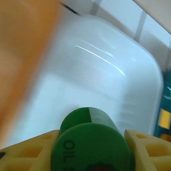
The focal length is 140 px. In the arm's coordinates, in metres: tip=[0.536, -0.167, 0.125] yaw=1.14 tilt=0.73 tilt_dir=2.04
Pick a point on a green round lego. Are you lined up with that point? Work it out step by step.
Green round lego: pixel (93, 142)
Spot straight below the gripper: (50, 117)
Error right in the image ≈ -0.018 m, ignoring height (the point only appears right of the landing spot because of the viewpoint)
Error up in the image ≈ 0.007 m, ignoring height (the point only appears below the landing spot because of the viewpoint)
Image right, in the arm's axes = (cos(yaw), sin(yaw)) = (cos(1.14), sin(1.14)) = (0.418, 0.909)
Image up, in the arm's axes = (-sin(yaw), cos(yaw)) = (-0.909, 0.418)
Move = error right × image right + error up × image up = -0.018 × (0.418, 0.909) + 0.007 × (-0.909, 0.418) = (-0.014, -0.013) m
Target = tip + move = (0.536, -0.167) + (-0.014, -0.013) = (0.522, -0.180) m
Length of the move = √((-0.014)² + (-0.013)²) = 0.019 m
Lined up (within 0.02 m)? 0.019 < 0.02, so yes
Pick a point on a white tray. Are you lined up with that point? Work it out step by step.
White tray: pixel (93, 64)
Spot straight below the gripper: (50, 117)
Error right in the image ≈ 0.063 m
Error up in the image ≈ 0.079 m
Image right, in the arm's axes = (cos(yaw), sin(yaw)) = (cos(1.14), sin(1.14)) = (0.418, 0.909)
Image up, in the arm's axes = (-sin(yaw), cos(yaw)) = (-0.909, 0.418)
Move = error right × image right + error up × image up = 0.063 × (0.418, 0.909) + 0.079 × (-0.909, 0.418) = (-0.045, 0.090) m
Target = tip + move = (0.536, -0.167) + (-0.045, 0.090) = (0.491, -0.077) m
Length of the move = √((-0.045)² + 0.090²) = 0.101 m
Lined up (within 0.02 m)? 0.101 ≥ 0.02, so no
